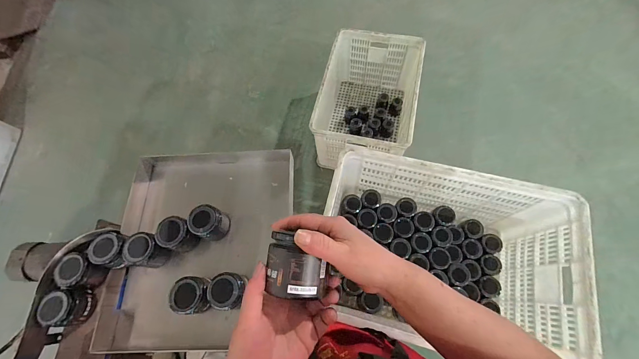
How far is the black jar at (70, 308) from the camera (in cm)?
55.9
